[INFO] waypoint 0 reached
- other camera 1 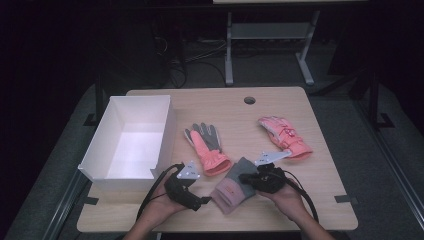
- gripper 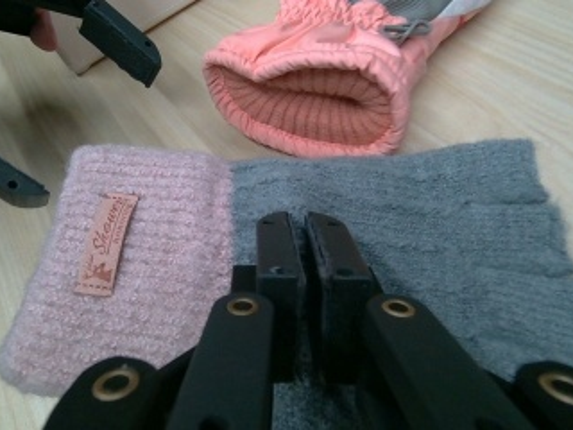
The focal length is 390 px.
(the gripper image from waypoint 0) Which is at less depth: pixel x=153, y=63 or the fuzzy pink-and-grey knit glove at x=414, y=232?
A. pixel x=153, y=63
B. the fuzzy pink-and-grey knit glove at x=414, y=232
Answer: B
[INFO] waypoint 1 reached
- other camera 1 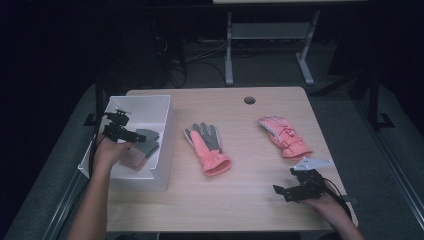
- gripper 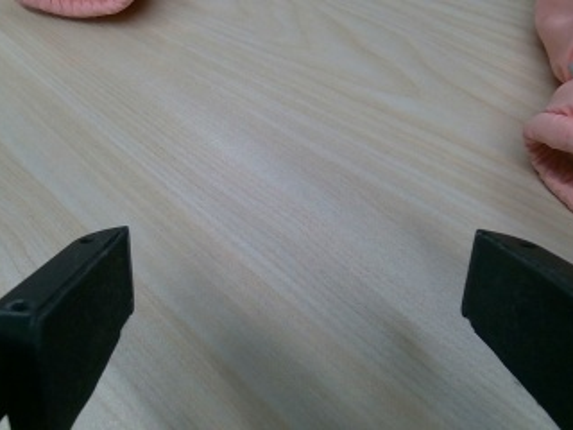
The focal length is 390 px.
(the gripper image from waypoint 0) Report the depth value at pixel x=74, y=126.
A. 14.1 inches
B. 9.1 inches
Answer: B
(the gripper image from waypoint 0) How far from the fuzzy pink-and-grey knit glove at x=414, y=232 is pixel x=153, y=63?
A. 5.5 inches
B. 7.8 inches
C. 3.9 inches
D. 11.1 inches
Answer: A
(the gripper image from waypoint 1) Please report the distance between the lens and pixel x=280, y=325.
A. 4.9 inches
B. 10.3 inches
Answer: A
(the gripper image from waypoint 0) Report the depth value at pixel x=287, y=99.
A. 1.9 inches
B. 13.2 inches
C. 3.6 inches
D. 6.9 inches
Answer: D
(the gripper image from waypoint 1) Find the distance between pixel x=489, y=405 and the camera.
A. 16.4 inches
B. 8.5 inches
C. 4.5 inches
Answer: C
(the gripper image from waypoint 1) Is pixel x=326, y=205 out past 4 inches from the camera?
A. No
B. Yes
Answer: B
